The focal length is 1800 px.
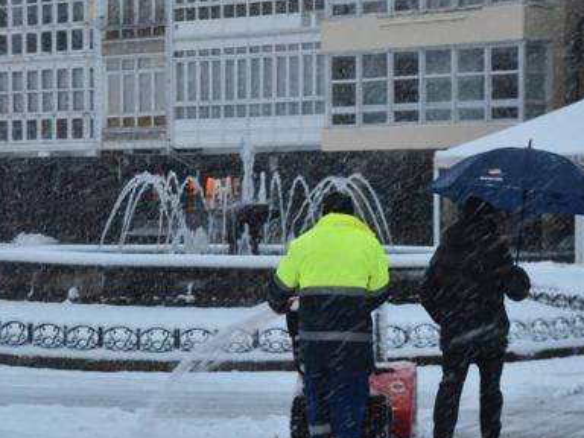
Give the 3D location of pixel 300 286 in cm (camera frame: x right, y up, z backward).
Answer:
(5, -43, -1151)

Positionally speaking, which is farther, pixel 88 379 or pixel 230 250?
pixel 230 250

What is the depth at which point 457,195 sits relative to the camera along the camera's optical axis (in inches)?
577

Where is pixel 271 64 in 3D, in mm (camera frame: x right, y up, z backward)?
(-594, 4473, -52210)

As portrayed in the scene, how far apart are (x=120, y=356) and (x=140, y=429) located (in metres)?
6.88

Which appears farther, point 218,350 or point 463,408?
point 218,350

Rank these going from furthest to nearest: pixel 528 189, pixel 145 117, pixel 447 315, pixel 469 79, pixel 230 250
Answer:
pixel 145 117 > pixel 469 79 > pixel 230 250 > pixel 528 189 > pixel 447 315

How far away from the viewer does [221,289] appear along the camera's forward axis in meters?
25.0

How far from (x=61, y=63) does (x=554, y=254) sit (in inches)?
845

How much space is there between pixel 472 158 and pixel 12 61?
47669 mm

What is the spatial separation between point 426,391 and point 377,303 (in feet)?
19.7

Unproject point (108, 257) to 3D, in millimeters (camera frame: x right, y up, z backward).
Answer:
(-2613, -554, -25732)

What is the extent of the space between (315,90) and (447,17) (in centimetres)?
544

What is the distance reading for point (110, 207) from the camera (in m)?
58.7

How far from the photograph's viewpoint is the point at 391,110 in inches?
1914

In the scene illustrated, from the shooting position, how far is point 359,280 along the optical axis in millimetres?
11411

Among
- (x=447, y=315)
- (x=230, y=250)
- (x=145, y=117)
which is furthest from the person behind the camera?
(x=145, y=117)

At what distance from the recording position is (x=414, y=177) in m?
49.6

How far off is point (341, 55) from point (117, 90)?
10.1m

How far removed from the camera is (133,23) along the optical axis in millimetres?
56536

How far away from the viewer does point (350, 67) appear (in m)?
49.6

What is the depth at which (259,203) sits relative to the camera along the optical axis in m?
28.9
